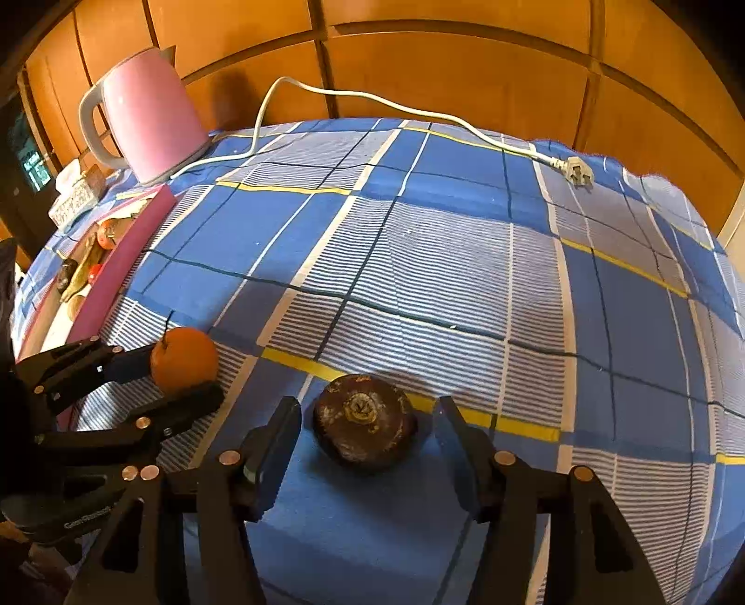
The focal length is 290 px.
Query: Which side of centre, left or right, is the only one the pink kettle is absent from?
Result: right
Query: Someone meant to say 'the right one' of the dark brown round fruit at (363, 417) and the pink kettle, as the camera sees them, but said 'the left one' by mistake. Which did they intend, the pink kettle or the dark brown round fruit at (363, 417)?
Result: the dark brown round fruit
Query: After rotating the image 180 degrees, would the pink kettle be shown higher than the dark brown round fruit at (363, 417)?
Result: no
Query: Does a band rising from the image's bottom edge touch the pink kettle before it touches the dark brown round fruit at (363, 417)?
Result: no
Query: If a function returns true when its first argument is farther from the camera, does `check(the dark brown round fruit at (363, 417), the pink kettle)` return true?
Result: no
